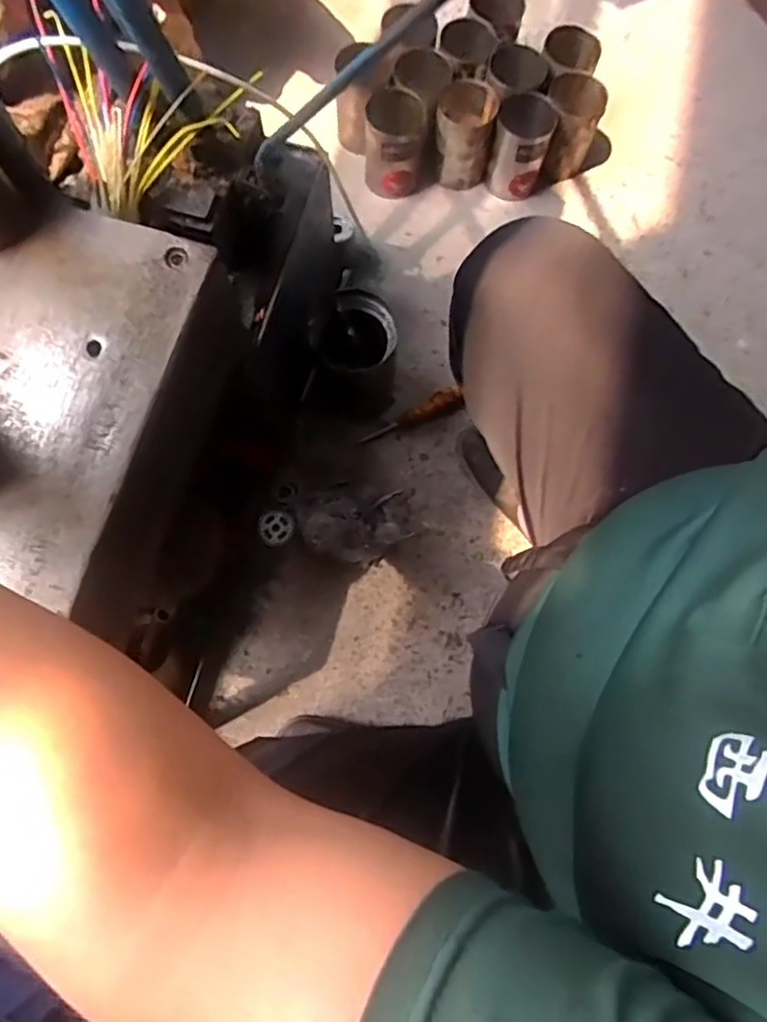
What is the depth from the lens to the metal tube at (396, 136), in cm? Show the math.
Edge pixels: (397, 87), (394, 199)
Physical span across the line of sight: about 17.9 cm
Span in the image = sqrt((397 - 394)^2 + (199 - 87)^2) = 112 px
Focal length: about 640 px
Depth = focal length * physical span / span in the image = 640 * 17.9 / 112 = 102.3 cm
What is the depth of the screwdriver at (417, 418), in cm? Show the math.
Edge pixels: (359, 444), (462, 392)
Physical span across the line of sight: about 17.3 cm
Span in the image = sqrt((462 - 359)^2 + (444 - 392)^2) = 115 px
Depth = focal length * physical span / span in the image = 640 * 17.3 / 115 = 96.3 cm
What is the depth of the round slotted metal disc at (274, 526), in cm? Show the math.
Edge pixels: (276, 509), (276, 547)
Physical span across the line of sight: about 5.5 cm
Span in the image = 547 - 509 = 38 px
Depth = focal length * physical span / span in the image = 640 * 5.5 / 38 = 92.6 cm
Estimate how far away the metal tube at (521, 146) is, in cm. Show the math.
Edge pixels: (537, 93), (501, 200)
Physical span across the line of sight: about 18.2 cm
Span in the image = sqrt((537 - 501)^2 + (200 - 93)^2) = 113 px
Depth = focal length * physical span / span in the image = 640 * 18.2 / 113 = 103.1 cm
